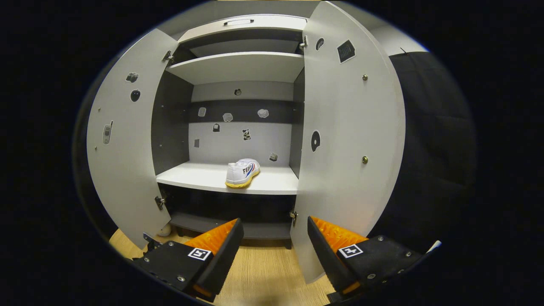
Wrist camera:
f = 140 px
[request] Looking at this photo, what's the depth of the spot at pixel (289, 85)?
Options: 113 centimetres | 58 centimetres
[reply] 58 centimetres
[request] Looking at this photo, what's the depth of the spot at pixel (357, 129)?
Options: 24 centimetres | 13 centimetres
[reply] 13 centimetres
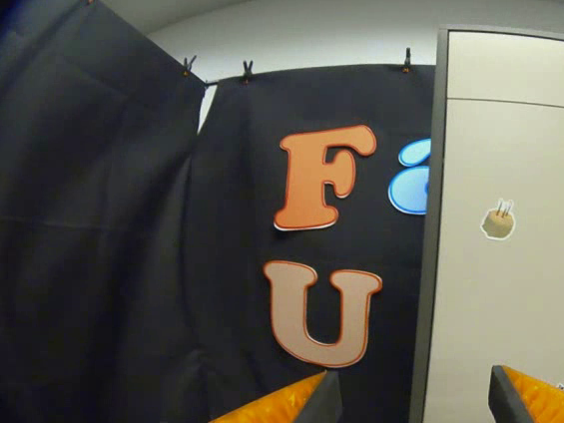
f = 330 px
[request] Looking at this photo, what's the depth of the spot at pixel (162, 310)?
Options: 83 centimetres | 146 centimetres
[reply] 83 centimetres
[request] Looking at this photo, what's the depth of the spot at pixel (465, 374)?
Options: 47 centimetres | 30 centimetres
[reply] 30 centimetres
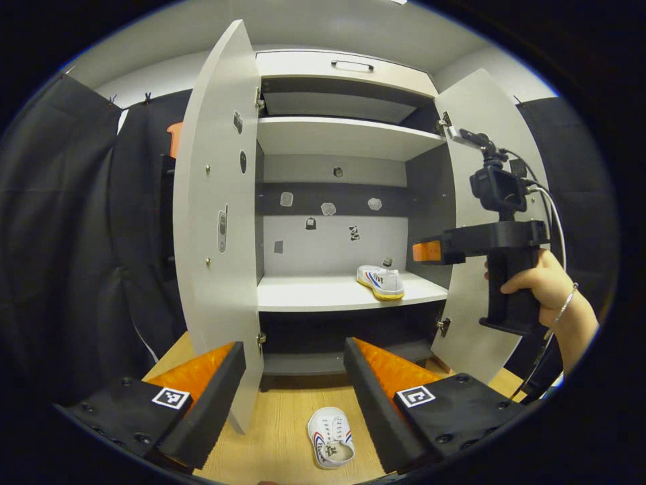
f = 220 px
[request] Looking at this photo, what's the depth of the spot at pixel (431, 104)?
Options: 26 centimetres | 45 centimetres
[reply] 45 centimetres
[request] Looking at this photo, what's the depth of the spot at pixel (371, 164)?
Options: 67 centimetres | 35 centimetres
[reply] 67 centimetres
